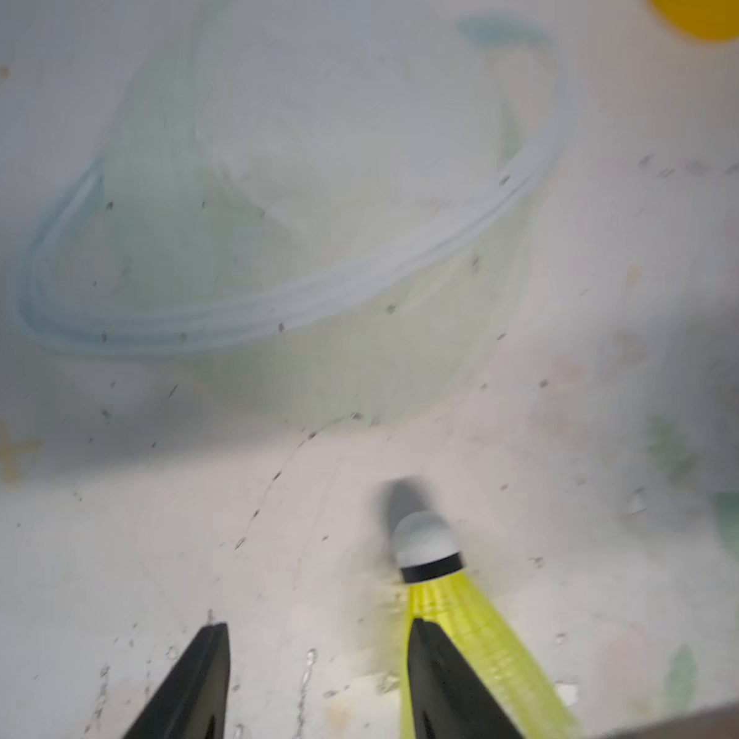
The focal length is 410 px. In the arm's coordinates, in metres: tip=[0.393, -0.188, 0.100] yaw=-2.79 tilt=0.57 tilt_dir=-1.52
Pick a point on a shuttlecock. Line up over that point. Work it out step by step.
Shuttlecock: at (448, 601)
Going straight down, the gripper lands at: (281, 533)
Error right in the image: about 0.077 m
Error up in the image: about -0.032 m
Image right, in the arm's axes = (cos(yaw), sin(yaw)) = (cos(-2.79), sin(-2.79)) = (-0.939, -0.344)
Image up, in the arm's axes = (-sin(yaw), cos(yaw)) = (0.344, -0.939)
Move = error right * image right + error up * image up = 0.077 * (-0.939, -0.344) + (-0.032) * (0.344, -0.939) = (-0.083, 0.004) m
New position = tip + move = (0.393, -0.188) + (-0.083, 0.004) = (0.310, -0.184) m
Distance to move = sqrt((-0.083)^2 + 0.004^2) = 0.083 m
Already lined up (within 0.02 m)? 0.083 >= 0.02, so no
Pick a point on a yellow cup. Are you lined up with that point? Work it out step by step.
Yellow cup: at (710, 26)
Going straight down, the gripper lands at: (281, 533)
Error right in the image: about 0.211 m
Error up in the image: about 0.228 m
Image right, in the arm's axes = (cos(yaw), sin(yaw)) = (cos(-2.79), sin(-2.79)) = (-0.939, -0.344)
Image up, in the arm's axes = (-sin(yaw), cos(yaw)) = (0.344, -0.939)
Move = error right * image right + error up * image up = 0.211 * (-0.939, -0.344) + 0.228 * (0.344, -0.939) = (-0.120, -0.287) m
New position = tip + move = (0.393, -0.188) + (-0.120, -0.287) = (0.273, -0.475) m
Distance to move = sqrt((-0.120)^2 + (-0.287)^2) = 0.311 m
Lined up (within 0.02 m)? 0.311 >= 0.02, so no
